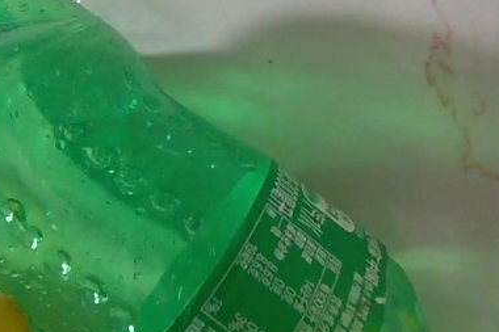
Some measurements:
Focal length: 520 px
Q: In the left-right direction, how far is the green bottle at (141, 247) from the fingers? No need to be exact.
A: left 2 cm
